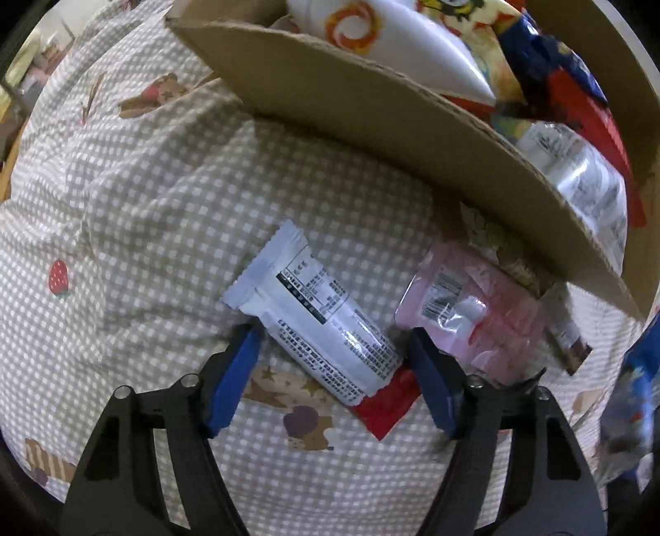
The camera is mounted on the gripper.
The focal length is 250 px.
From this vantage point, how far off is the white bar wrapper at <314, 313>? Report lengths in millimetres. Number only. 98
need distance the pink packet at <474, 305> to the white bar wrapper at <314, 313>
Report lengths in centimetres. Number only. 8.6
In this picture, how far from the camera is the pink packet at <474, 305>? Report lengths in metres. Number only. 0.120
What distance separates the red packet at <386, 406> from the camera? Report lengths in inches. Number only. 4.4
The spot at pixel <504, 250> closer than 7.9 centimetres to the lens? No.
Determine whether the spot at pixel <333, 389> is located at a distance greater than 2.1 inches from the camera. Yes.
